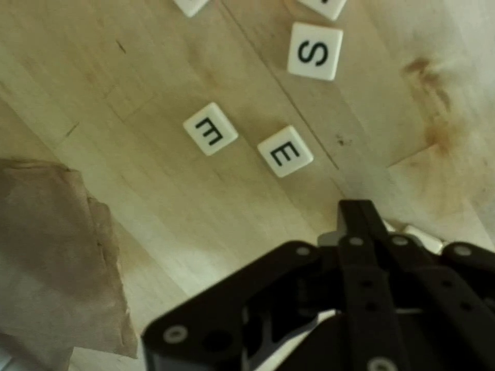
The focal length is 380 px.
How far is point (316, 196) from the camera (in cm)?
17.9
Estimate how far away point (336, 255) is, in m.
0.128
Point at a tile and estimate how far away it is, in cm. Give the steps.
Location: (315, 44)
Endpoints: (290, 47), (339, 56)
Size in the image = sqrt((339 - 290)^2 + (56 - 47)^2) = 50 px
True size: about 1.9 cm
Depth = focal length * true size / size in the image = 380 * 1.9 / 50 = 14.4 cm
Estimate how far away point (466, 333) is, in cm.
7.8
